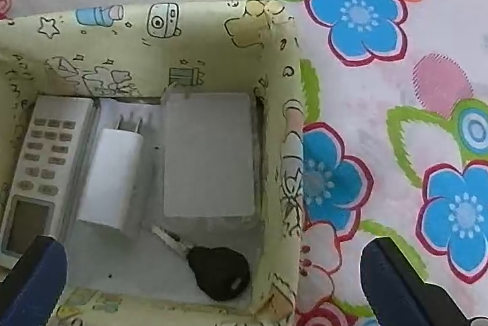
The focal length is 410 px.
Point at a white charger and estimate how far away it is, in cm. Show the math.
Pixel: (115, 175)
Edges: (102, 225), (121, 128)
Apparent size = sqrt((121 - 102)^2 + (225 - 128)^2) = 99 px
Physical size: about 5.6 cm
Depth = focal length * physical size / apparent size = 410 * 5.6 / 99 = 23.2 cm
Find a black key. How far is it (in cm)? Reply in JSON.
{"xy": [220, 270], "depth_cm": 23.1}
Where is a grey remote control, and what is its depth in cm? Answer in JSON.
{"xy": [46, 175], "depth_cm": 24.5}
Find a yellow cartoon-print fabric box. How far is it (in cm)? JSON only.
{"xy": [115, 32], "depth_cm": 21.2}
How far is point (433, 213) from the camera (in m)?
0.243
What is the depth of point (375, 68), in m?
0.286
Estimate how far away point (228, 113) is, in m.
0.242
